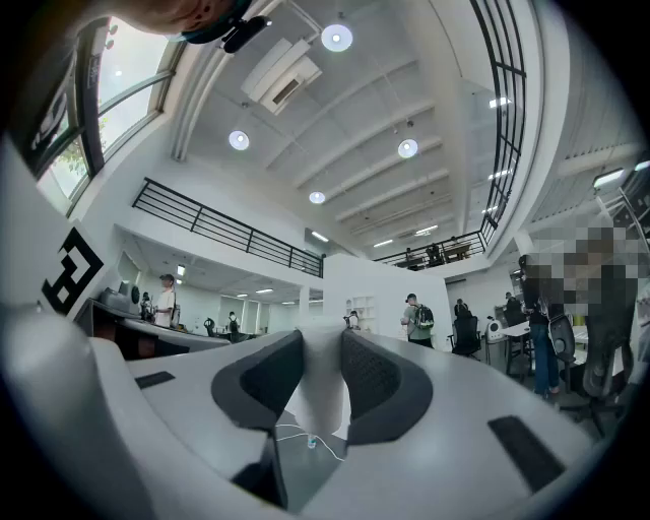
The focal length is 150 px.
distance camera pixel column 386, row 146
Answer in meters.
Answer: That's 4.447 meters.
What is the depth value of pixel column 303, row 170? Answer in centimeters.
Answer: Depth: 534.0 centimeters.
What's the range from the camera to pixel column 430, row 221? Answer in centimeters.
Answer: Maybe 761.2 centimeters.
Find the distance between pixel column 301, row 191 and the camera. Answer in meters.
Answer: Pixel column 301, row 191 sits about 6.406 meters away.
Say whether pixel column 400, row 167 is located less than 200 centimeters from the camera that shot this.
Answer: no
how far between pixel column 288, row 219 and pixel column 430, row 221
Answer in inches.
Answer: 298.4 inches
